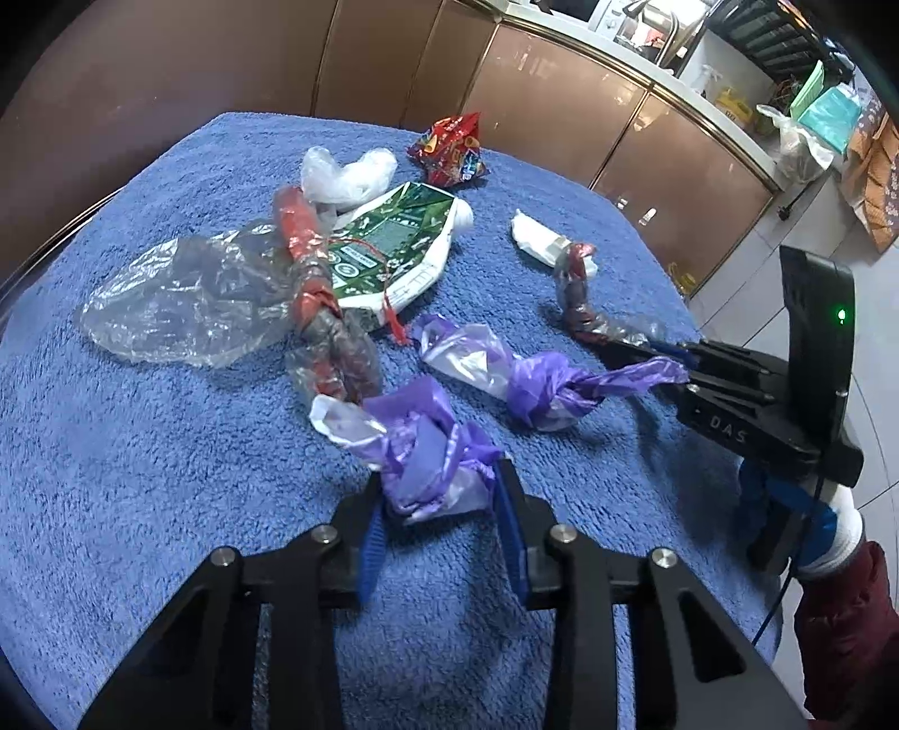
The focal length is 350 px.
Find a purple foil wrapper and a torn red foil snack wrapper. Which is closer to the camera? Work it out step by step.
Purple foil wrapper: pixel (550, 393), depth ≈ 14.5 cm
Torn red foil snack wrapper: pixel (448, 150), depth ≈ 25.5 cm
Comparison: 14.5 < 25.5
Answer: purple foil wrapper
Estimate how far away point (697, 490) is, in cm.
17.4
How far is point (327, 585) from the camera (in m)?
0.063
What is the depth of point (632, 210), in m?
0.802
